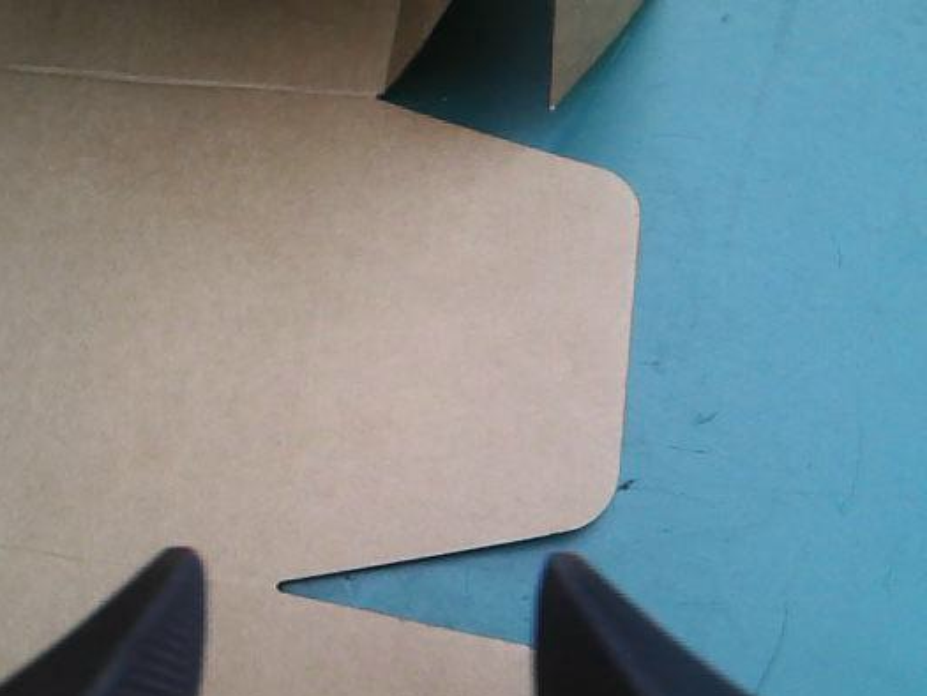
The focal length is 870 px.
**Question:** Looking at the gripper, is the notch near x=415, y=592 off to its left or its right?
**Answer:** right

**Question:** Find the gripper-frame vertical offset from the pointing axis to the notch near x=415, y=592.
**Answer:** 3 in down

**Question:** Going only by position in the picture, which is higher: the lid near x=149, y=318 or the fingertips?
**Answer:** the lid near x=149, y=318

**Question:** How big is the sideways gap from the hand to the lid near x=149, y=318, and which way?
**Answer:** 3 in to the left

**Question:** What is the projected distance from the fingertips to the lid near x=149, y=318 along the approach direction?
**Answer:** 7 in

